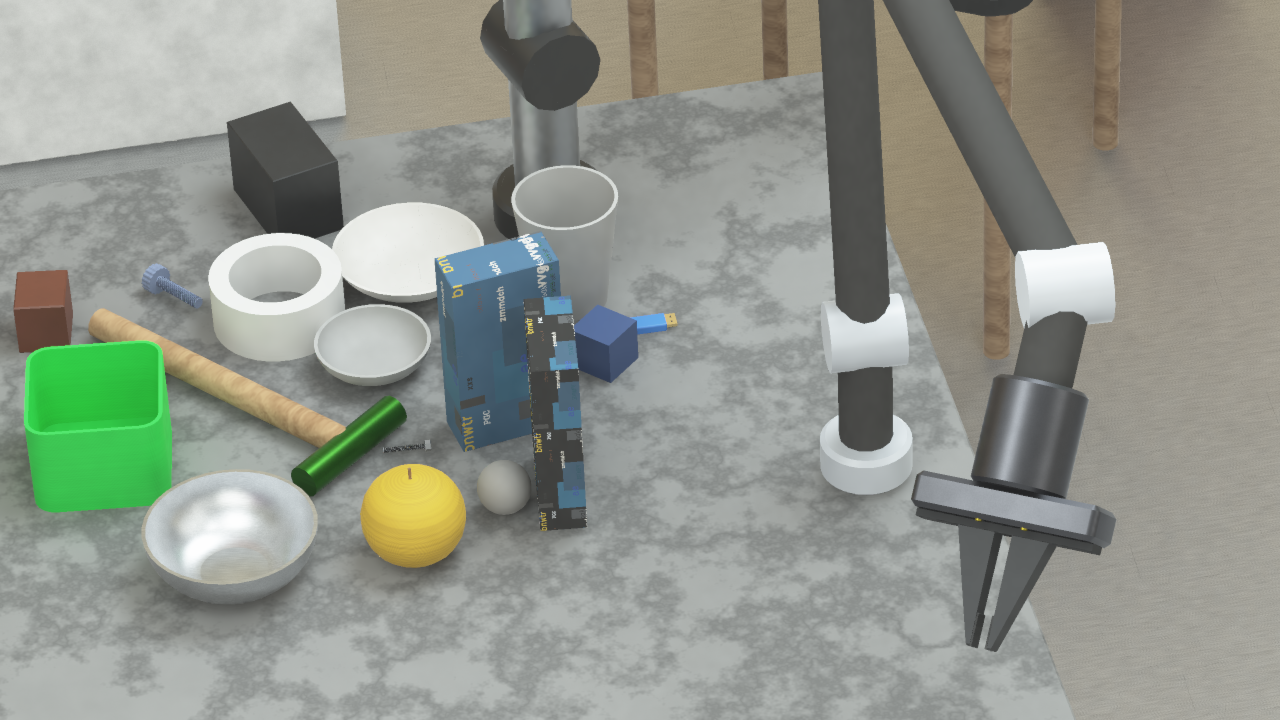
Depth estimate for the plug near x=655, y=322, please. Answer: 4.36 meters.
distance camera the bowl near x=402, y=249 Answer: 4.45 meters.
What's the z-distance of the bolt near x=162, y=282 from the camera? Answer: 4.41 meters.
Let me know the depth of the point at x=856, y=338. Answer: 4.10 meters.
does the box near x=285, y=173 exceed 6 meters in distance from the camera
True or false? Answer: False.
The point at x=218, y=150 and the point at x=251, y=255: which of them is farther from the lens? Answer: The point at x=218, y=150.
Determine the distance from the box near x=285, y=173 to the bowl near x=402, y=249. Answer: 0.12 meters.
